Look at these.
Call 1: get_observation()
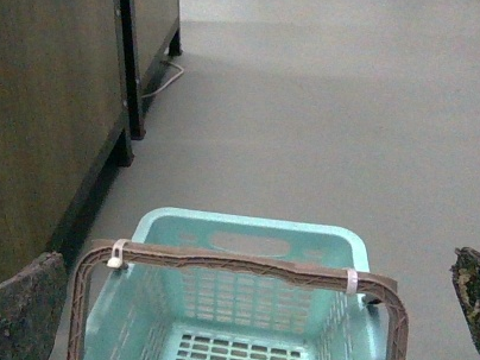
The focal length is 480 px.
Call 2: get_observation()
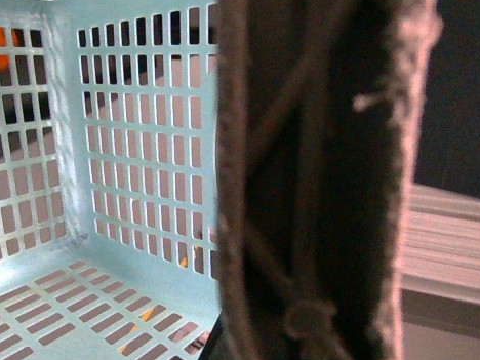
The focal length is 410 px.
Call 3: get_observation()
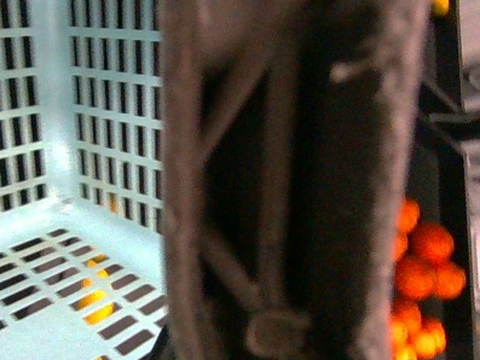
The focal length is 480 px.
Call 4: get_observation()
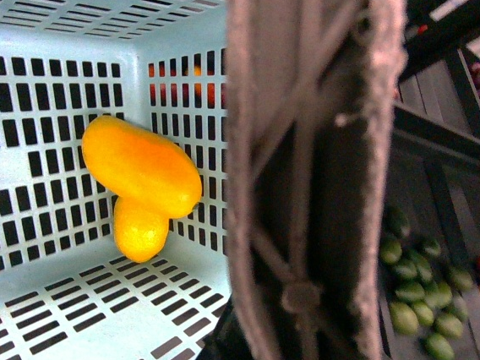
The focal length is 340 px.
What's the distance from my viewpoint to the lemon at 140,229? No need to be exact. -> 30 cm
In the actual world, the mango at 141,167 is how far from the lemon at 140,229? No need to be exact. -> 6 cm
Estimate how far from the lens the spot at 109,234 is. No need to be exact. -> 33 cm
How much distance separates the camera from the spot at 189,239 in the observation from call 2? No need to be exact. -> 30 cm
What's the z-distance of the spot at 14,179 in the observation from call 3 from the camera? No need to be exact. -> 30 cm
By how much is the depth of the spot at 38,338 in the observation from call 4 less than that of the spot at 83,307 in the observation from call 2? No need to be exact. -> 6 cm
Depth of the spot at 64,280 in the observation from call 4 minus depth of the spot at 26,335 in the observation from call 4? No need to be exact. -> 6 cm
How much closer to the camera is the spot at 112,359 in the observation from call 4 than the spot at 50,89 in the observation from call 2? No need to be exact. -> 9 cm
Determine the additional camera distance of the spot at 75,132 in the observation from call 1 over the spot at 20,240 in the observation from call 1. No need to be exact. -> 18 cm
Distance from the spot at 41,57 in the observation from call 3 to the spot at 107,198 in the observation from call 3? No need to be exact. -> 11 cm
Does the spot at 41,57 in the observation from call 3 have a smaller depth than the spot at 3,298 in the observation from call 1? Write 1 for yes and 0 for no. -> 0
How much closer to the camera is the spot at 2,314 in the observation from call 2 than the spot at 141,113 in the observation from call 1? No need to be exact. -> 88 cm
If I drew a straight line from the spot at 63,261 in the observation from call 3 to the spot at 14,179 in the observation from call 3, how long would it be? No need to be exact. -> 8 cm
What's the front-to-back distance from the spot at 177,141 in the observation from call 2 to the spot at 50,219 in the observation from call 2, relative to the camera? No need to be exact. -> 5 cm
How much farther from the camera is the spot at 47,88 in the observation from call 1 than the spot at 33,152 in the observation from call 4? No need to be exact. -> 36 cm
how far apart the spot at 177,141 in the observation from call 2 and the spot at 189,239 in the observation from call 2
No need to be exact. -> 7 cm
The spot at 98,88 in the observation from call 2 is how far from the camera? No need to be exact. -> 30 cm
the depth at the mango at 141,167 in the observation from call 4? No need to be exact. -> 28 cm
